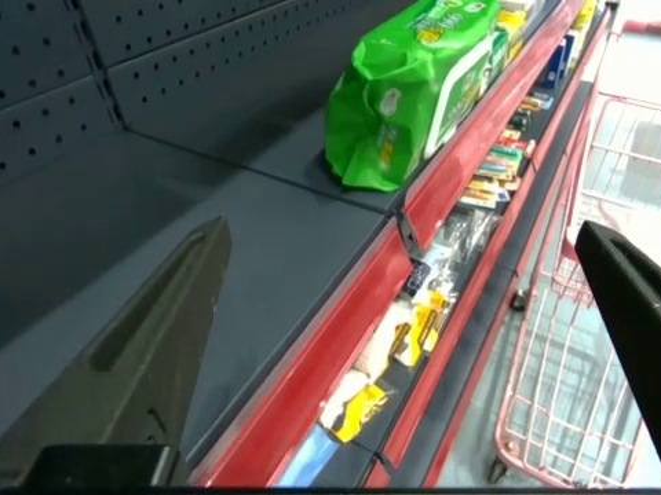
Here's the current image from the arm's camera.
Of the two, the surface at (46, 99) and the surface at (563, 360), the farther is the surface at (563, 360).
The estimated depth of the surface at (584, 337) from the camera is 128.4 cm.
The Euclidean distance from the surface at (636, 359) to the surface at (574, 344) measures 137.1 cm.
The distance from the camera to the surface at (409, 382) is 70.3 cm.
The distance from the camera to the surface at (426, 35) is 32.9 cm.
Between the surface at (574, 344) and the surface at (636, 359), the nearer to the camera turns out to be the surface at (636, 359).
